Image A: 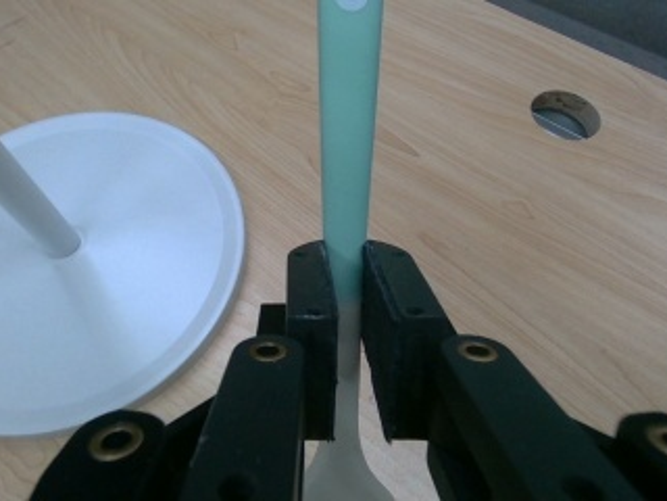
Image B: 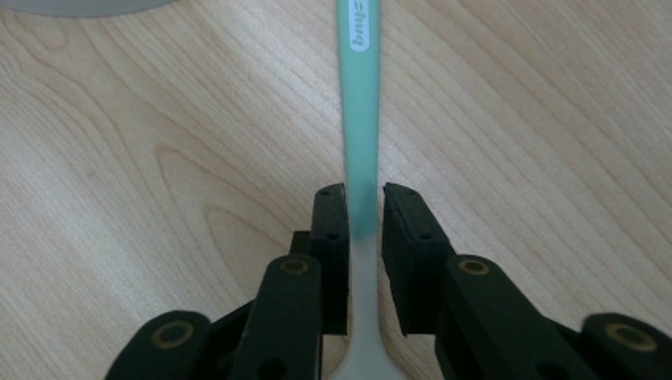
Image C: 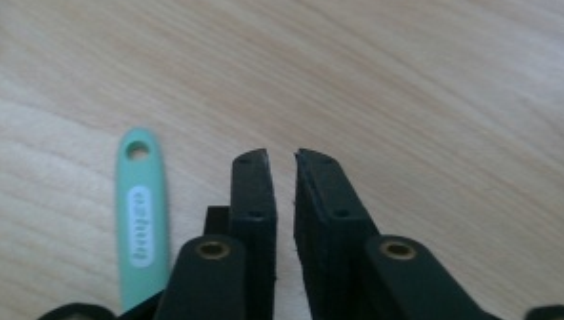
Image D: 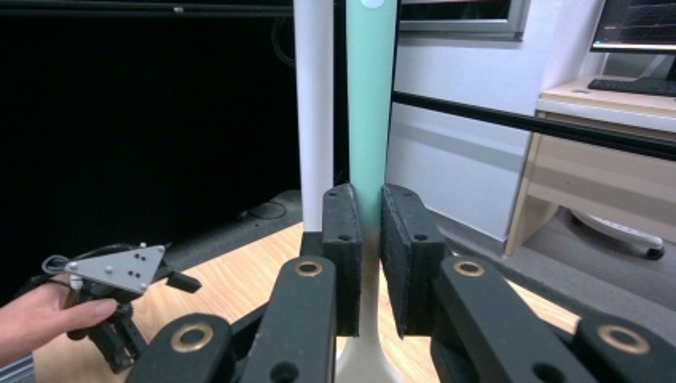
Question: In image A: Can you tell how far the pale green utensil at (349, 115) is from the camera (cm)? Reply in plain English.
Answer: The photo places the pale green utensil at (349, 115) at a depth of 8.2 cm.

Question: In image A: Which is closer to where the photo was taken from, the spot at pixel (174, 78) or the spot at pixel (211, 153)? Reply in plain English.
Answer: In the comparison between the spot at pixel (174, 78) and the spot at pixel (211, 153), the closer to the camera is the spot at pixel (211, 153).

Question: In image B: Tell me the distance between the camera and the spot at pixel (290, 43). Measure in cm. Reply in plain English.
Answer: The depth at the spot at pixel (290, 43) is 12.9 cm.

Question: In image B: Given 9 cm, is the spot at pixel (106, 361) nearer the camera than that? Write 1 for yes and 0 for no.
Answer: 0

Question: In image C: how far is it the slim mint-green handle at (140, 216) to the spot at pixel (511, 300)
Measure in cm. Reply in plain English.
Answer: Straight-line distance, the slim mint-green handle at (140, 216) to the spot at pixel (511, 300): 12.0 cm.

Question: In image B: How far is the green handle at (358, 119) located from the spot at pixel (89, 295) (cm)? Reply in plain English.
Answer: In the real scene, the green handle at (358, 119) and the spot at pixel (89, 295) are separated by 12.0 cm, point to point.

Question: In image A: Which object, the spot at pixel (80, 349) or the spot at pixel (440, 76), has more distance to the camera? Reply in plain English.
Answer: Depth comparison of the spot at pixel (80, 349) and the spot at pixel (440, 76): the farther is the spot at pixel (440, 76).

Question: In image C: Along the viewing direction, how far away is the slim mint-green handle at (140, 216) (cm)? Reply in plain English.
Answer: Looking through the camera, the slim mint-green handle at (140, 216) is about 12.4 cm away.

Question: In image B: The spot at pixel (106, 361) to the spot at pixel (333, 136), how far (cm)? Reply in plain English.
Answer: The segment joining the spot at pixel (106, 361) and the spot at pixel (333, 136) has a length of 12.0 cm.

